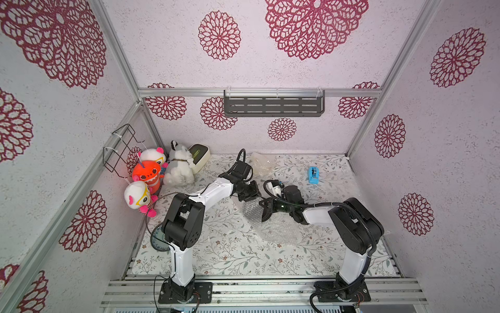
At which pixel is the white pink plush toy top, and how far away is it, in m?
(157, 154), 0.960 m
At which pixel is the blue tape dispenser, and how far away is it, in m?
(314, 172), 1.102 m
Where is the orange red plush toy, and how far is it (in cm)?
(147, 172), 90.7 cm
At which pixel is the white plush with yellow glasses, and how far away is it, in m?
(137, 194), 0.820 m
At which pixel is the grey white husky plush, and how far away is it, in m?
(179, 172), 1.003 m
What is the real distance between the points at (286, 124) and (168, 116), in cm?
66.1
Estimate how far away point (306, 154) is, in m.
1.252
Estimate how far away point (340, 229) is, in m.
0.542
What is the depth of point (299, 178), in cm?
112.8
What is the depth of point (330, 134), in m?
1.176
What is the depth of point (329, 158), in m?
1.228
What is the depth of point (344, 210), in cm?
54.1
